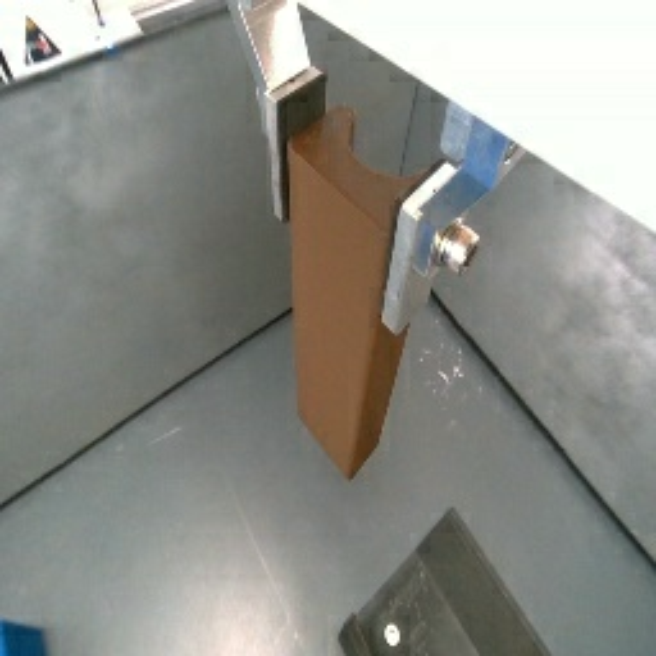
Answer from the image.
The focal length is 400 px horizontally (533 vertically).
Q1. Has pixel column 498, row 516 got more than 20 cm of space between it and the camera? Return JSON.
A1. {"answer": true}

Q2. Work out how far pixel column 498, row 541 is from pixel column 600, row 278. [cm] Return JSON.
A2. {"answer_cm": 18.7}

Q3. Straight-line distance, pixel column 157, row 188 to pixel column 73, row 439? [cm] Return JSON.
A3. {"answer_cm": 17.5}

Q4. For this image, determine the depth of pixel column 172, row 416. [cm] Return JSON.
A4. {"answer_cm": 36.2}

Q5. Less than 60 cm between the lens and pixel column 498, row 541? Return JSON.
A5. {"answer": true}

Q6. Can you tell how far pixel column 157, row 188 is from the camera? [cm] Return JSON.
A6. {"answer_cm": 34.3}

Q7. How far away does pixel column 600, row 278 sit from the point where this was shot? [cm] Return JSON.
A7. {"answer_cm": 33.5}

